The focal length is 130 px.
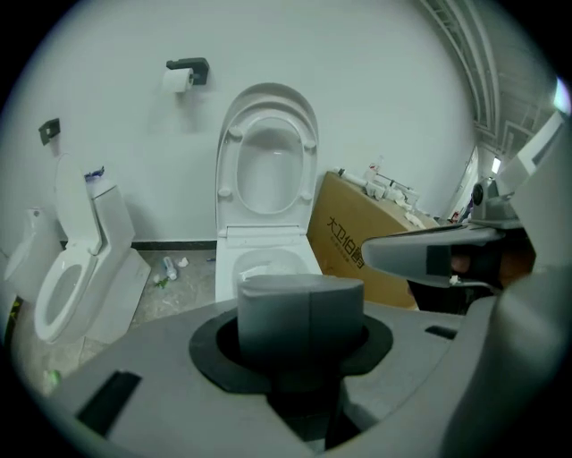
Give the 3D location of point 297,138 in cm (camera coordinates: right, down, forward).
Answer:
(4.0, -34.6, 46.4)

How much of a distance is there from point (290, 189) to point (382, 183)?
775 millimetres

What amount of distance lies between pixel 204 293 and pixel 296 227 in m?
0.688

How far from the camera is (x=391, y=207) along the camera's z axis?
561mm

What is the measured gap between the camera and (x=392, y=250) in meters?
0.082

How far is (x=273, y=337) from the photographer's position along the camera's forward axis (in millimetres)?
56

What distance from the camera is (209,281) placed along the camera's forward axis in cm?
77.6

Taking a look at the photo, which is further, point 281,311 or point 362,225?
point 362,225

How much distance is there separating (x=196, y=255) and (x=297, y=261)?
0.817 m

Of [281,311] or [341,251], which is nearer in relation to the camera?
[281,311]

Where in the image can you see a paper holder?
(201, 69)

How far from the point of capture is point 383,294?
1.468 feet

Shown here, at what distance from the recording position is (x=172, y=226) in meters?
0.764

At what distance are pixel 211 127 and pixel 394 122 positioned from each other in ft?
3.848

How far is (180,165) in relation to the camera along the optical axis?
0.572 metres

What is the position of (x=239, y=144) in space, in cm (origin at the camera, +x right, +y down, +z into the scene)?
(-14.9, -26.0, 36.9)

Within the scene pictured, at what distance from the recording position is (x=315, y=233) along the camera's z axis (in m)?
0.956

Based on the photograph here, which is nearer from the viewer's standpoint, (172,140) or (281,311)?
(281,311)
